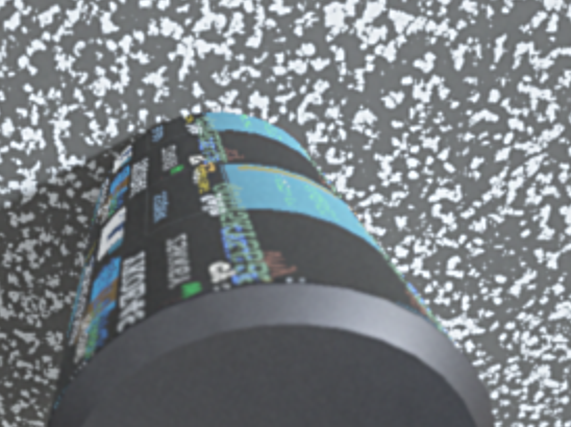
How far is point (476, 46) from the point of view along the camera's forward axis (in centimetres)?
19.1

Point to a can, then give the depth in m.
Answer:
[255,390], 0.087 m

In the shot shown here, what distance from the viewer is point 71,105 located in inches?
6.74

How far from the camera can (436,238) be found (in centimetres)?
21.4

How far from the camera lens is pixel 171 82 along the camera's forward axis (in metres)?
0.17

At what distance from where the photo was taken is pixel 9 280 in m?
0.19
